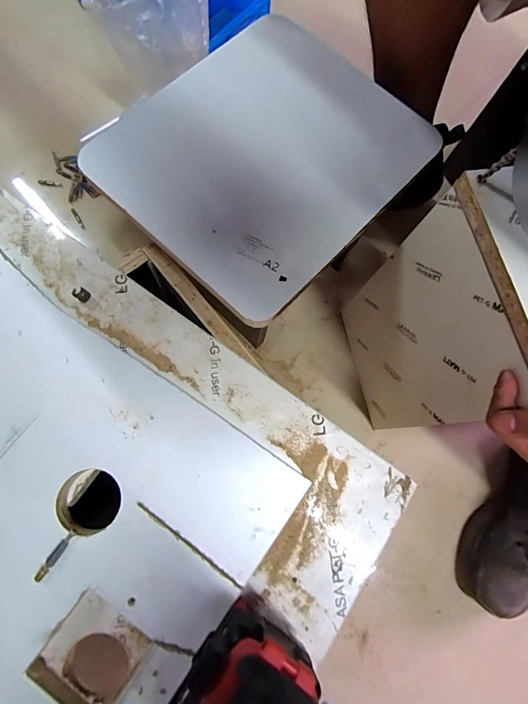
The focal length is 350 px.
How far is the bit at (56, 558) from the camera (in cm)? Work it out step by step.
Edges: (71, 533), (35, 582)
Actual size ≈ 4.6 cm
Size in pixels = √((71 - 35)² + (582 - 533)²) = 61 px
Distance = focal length · actual size / size in pixels = 350 · 4.6 / 61 = 26.4 cm
